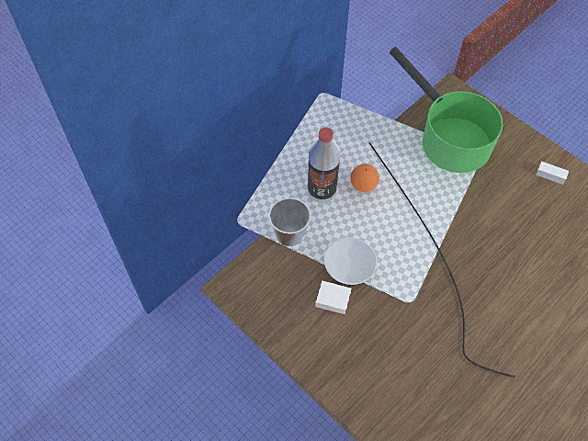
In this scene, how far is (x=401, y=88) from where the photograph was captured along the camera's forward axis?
2713mm

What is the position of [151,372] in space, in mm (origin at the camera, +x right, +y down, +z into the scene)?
(-437, 465, 2127)

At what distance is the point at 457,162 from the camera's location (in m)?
1.60

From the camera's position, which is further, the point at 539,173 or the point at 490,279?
the point at 539,173

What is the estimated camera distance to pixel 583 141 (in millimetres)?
2587

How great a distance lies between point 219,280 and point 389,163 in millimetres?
493

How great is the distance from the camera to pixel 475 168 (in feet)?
5.34

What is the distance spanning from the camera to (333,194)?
1575 mm

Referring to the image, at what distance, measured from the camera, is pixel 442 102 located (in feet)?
5.41

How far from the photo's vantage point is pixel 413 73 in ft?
5.40

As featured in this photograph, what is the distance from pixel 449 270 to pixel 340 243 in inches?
9.51

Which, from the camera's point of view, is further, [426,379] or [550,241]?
[550,241]

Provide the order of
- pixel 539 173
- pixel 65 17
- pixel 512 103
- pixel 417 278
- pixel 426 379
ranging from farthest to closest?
pixel 512 103 > pixel 539 173 > pixel 417 278 > pixel 426 379 > pixel 65 17

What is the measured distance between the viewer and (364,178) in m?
1.55

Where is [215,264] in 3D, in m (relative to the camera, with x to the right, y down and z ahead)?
(-0.262, 0.145, 2.317)

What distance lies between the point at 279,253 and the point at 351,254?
15.7 centimetres

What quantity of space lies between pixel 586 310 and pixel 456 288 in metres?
0.27

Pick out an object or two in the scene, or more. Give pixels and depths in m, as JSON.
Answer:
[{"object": "block", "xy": [552, 173], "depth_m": 1.609}]
